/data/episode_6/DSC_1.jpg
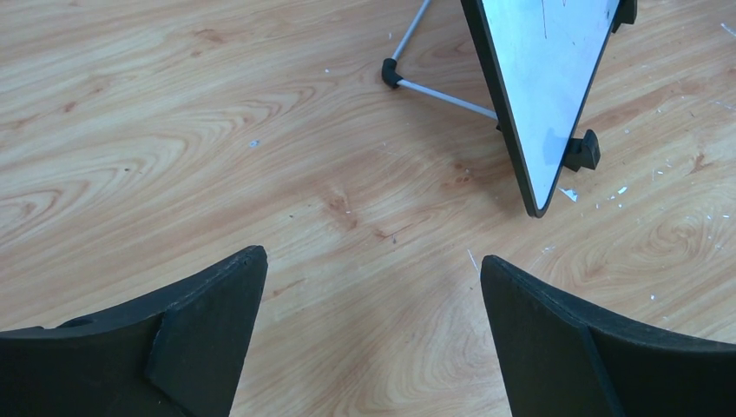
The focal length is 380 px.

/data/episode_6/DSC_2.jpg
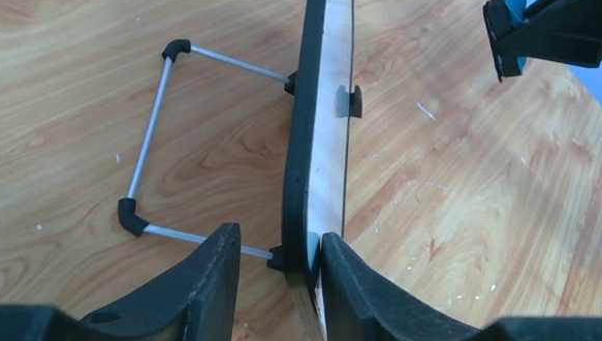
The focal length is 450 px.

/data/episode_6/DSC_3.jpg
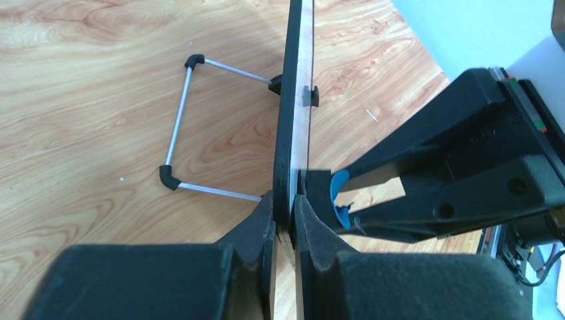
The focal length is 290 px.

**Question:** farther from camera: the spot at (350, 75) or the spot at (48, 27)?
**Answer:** spot at (350, 75)

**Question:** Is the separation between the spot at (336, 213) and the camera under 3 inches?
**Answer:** no

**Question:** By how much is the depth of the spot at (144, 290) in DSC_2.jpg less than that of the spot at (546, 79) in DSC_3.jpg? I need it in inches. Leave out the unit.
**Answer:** 1.6

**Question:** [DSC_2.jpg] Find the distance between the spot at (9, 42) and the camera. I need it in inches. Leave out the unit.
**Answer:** 11.2

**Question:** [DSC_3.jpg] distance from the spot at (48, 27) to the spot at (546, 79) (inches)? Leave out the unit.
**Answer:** 14.5

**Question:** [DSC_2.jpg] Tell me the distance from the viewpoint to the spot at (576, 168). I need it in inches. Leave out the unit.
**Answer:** 23.1

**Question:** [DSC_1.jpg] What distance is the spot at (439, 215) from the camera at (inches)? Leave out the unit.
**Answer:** 10.3

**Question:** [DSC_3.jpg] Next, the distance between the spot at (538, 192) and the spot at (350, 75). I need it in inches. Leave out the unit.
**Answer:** 16.2

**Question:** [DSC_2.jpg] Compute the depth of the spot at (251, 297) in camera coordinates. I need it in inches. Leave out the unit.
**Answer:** 11.4

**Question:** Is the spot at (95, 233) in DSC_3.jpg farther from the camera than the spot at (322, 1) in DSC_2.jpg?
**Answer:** yes

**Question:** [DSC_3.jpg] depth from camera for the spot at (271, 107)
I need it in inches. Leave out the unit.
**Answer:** 14.4

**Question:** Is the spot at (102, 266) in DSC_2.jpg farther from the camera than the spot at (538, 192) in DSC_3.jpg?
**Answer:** yes

